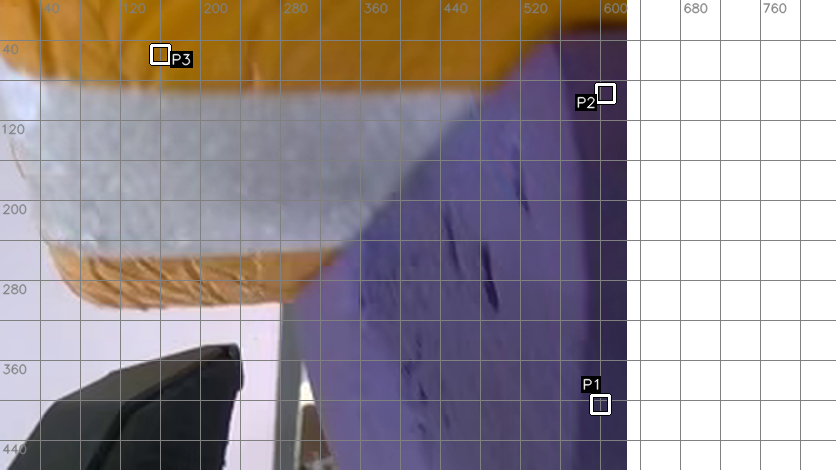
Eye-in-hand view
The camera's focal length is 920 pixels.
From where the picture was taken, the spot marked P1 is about seven centimetres away.
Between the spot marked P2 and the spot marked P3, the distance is three centimetres.
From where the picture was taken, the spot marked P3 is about seven centimetres away.
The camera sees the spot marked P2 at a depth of six centimetres.
